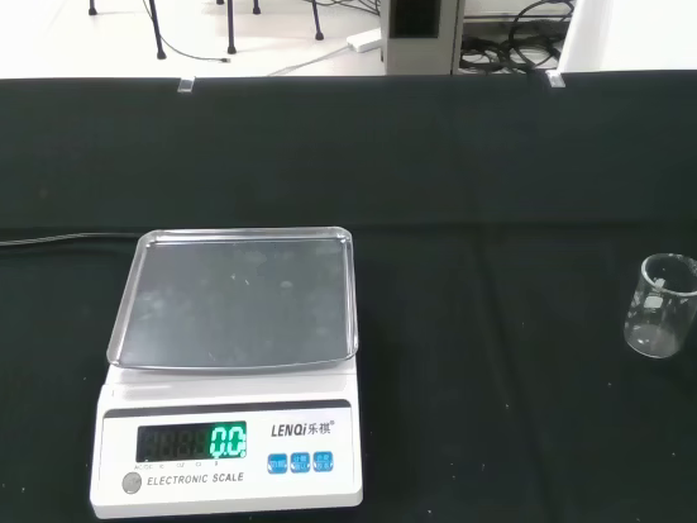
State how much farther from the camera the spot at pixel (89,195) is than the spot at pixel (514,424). The extra depth of the spot at pixel (89,195) over the spot at pixel (514,424) is 224 mm.
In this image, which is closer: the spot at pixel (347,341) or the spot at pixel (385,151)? For the spot at pixel (347,341) versus the spot at pixel (385,151), closer to the camera is the spot at pixel (347,341).
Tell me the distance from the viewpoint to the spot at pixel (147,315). The z-distance from the camera to the spot at pixel (147,315) is 605 mm.
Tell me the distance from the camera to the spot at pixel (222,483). The spot at pixel (222,483) sits 543 mm from the camera.
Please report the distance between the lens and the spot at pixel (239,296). The distance between the lens and the spot at pixel (239,296) is 623 mm.
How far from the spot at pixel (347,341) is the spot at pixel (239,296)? The actual distance between the spot at pixel (239,296) and the spot at pixel (347,341) is close to 99 mm.
